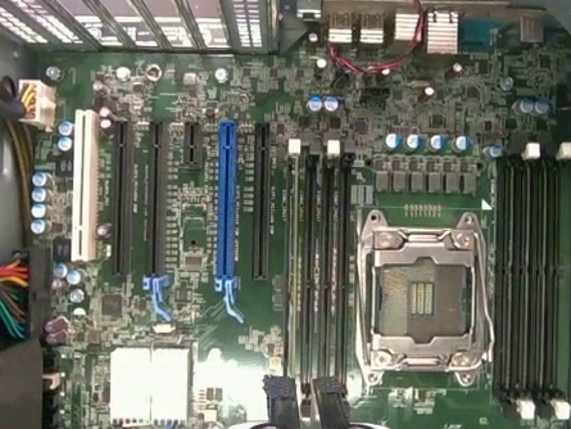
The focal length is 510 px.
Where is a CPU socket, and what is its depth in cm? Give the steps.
Location: (424, 315)
Edges: (424, 369), (426, 228)
Apparent size = sqrt((426 - 424)^2 + (369 - 228)^2) = 141 px
Actual size ≈ 8.3 cm
Distance from the camera = focal length * actual size / apparent size = 510 * 8.3 / 141 = 30.0 cm
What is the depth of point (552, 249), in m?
0.299
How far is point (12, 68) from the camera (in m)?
0.289
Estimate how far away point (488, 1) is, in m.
0.269
